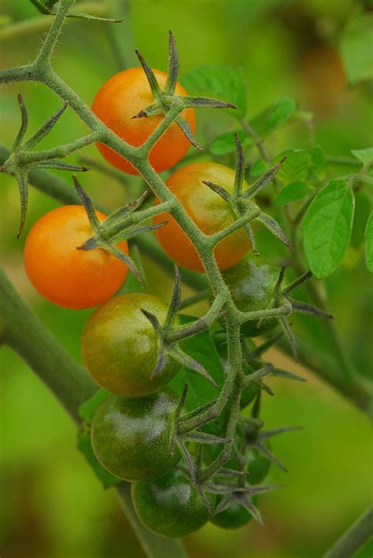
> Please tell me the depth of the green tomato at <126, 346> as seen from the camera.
28.1 cm
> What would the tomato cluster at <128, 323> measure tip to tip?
11.4 cm
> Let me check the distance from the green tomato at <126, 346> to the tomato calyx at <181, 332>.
1.7 cm
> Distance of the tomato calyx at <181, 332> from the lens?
27.1 cm
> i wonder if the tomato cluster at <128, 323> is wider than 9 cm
no
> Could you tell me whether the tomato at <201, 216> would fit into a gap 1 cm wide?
no
